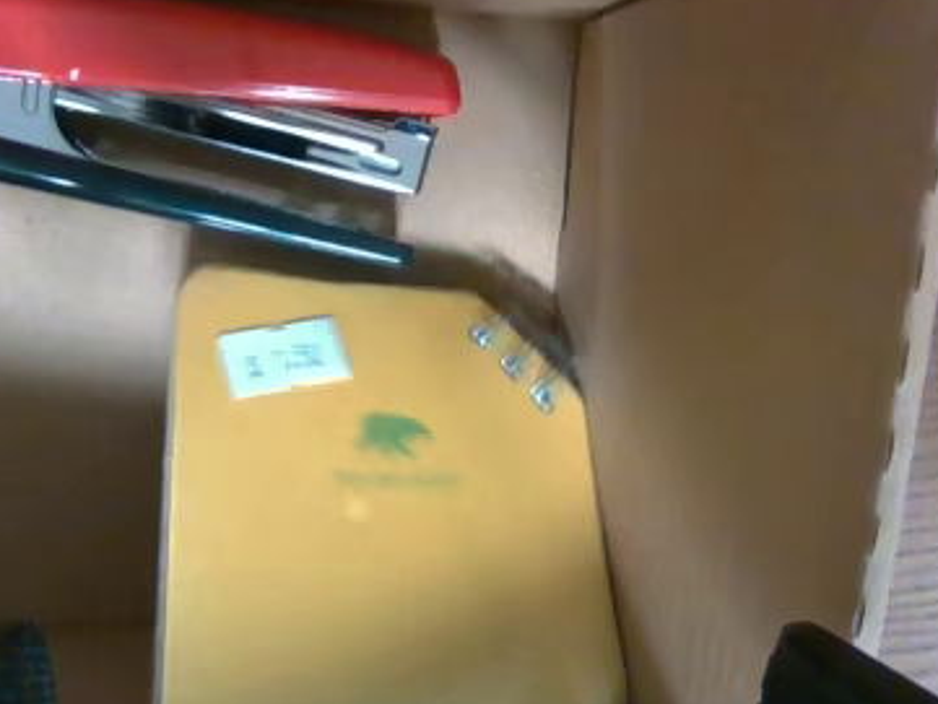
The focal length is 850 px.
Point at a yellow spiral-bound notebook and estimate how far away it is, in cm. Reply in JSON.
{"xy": [385, 614], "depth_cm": 14.0}
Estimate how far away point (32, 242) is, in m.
0.162
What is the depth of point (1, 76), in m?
0.134
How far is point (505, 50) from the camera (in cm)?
17.1
